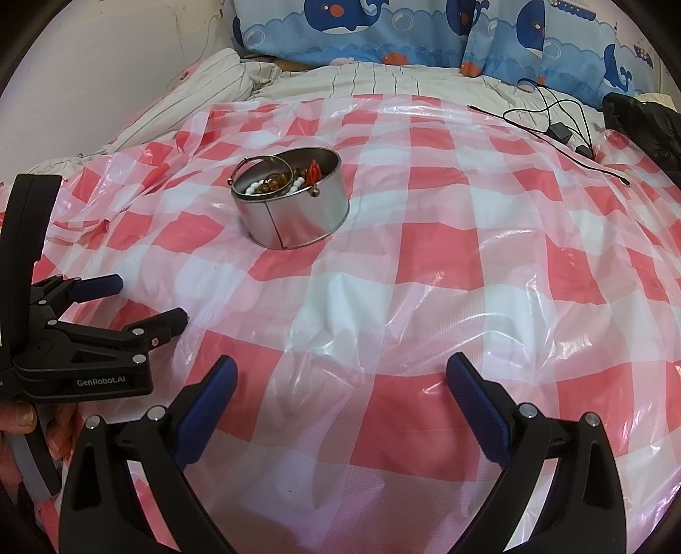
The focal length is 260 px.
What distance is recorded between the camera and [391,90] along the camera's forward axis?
1.605 feet

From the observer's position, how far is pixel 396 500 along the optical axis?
0.249 feet

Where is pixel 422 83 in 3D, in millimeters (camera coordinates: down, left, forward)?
(-505, -201, 486)

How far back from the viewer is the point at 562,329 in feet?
0.382

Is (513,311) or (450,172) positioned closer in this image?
(513,311)

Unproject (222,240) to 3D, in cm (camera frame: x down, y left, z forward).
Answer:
(-4.0, 10.7, 21.4)

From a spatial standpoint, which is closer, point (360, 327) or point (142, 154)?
point (360, 327)

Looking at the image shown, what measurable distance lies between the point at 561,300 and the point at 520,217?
74 millimetres

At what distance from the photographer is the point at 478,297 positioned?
13.6 centimetres

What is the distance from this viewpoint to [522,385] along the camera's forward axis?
0.349 ft

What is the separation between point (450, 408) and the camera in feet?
0.346

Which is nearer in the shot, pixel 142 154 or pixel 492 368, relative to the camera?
pixel 492 368

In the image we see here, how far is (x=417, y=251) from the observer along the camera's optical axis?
165mm

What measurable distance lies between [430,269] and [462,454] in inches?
4.23

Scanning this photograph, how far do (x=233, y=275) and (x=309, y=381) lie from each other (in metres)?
0.103

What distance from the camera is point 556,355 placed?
11.0cm

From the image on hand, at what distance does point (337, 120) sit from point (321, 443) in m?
0.463
